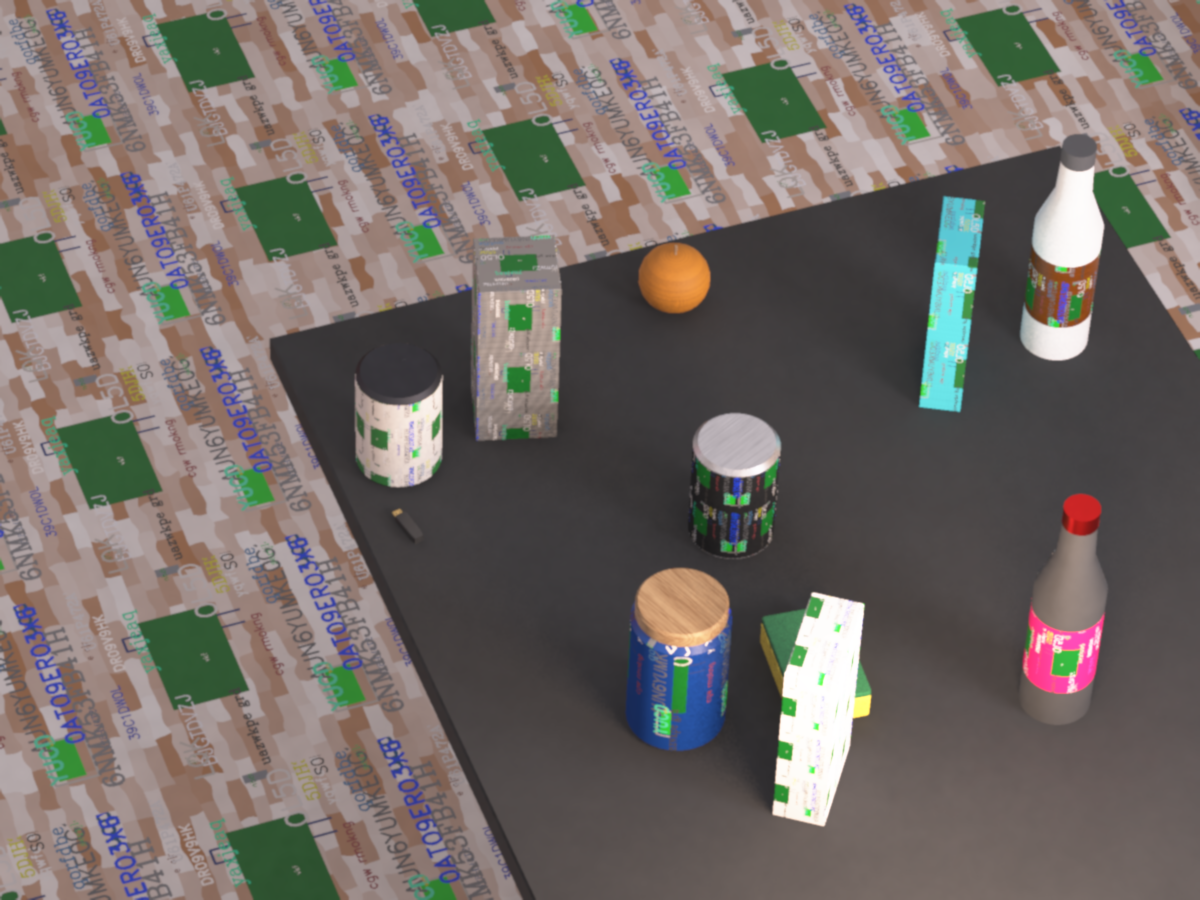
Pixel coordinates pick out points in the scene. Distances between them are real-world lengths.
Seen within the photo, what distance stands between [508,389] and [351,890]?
69.8 cm

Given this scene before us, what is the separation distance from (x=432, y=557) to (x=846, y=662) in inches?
17.80

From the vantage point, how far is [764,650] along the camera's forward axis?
404.5cm

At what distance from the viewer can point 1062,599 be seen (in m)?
3.900

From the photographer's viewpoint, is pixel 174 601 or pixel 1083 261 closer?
pixel 1083 261

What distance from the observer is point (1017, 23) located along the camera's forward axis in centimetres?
555.8

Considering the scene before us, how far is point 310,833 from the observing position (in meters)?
4.699

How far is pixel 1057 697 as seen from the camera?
3979mm

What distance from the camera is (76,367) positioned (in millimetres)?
5130

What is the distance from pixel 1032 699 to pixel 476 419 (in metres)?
0.557

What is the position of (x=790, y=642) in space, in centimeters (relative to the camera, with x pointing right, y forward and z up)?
(15.8, 401.7, -16.0)

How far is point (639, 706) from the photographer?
3.946 meters

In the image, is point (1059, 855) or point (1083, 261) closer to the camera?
point (1059, 855)

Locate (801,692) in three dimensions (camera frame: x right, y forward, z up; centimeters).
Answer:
(15.9, 381.3, -19.1)

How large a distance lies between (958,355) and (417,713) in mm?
855

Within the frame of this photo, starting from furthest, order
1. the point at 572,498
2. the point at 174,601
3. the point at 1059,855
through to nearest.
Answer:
the point at 174,601
the point at 572,498
the point at 1059,855

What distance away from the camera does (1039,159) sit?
4481 millimetres
